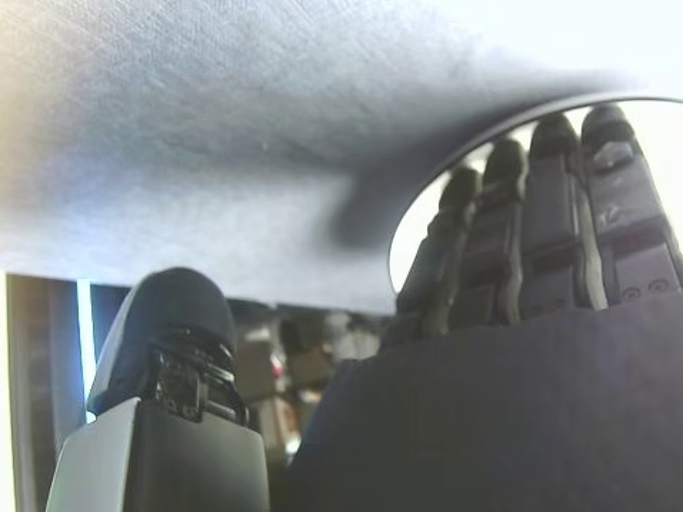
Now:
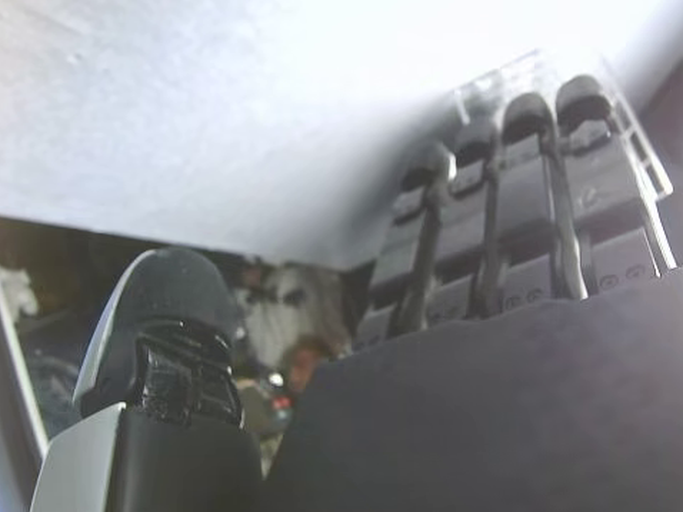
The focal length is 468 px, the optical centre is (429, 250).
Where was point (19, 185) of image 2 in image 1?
[215, 271]
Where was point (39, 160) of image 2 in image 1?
[241, 255]
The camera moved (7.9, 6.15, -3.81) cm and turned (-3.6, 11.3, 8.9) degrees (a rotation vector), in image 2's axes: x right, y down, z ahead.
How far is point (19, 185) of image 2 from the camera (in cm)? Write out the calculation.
In image 1: (215, 271)
Lens distortion: small
With the camera's turn undone = (215, 271) rotated by (3.6, -11.3, -8.9) degrees = (96, 287)
Parallax in y = 287 − 185 = 102 px
Pixels from centre = 287 − 250 = 37 px
Depth = (focal length × move down − pixels from centre × move ahead) ÷ parallax = (468 × 6.15 − 37 × (-3.81)) ÷ 102 = (2878.2 − (-140.97)) ÷ 102 = 3019.17 ÷ 102 = 29.6 cm
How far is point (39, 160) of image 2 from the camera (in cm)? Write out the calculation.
In image 1: (241, 255)
Lens distortion: small
With the camera's turn undone = (241, 255) rotated by (3.6, -11.3, -8.9) degrees = (125, 264)
Parallax in y = 264 − 160 = 104 px
Pixels from centre = 264 − 250 = 14 px
Depth = (focal length × move down − pixels from centre × move ahead) ÷ parallax = (468 × 6.15 − 14 × (-3.81)) ÷ 104 = (2878.2 − (-53.34)) ÷ 104 = 2931.54 ÷ 104 = 28.2 cm
